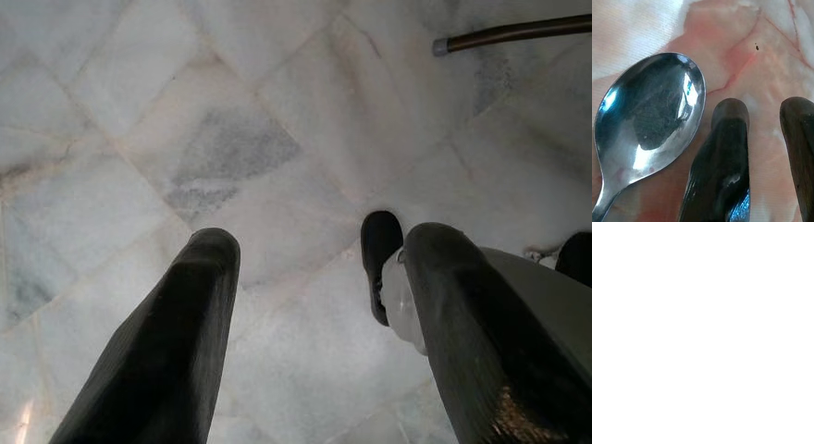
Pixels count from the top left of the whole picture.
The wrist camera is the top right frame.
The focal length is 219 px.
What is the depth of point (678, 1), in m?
0.128
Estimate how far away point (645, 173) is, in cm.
8.8
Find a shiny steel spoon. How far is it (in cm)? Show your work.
Pixel: (647, 115)
Edges: (598, 110), (659, 170)
Size in the image = √((659 − 598)² + (170 − 110)²) = 86 px
Actual size ≈ 3.6 cm
Depth = focal length × actual size ÷ size in the image = 219 × 3.6 ÷ 86 = 9.2 cm
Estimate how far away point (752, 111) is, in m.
0.138
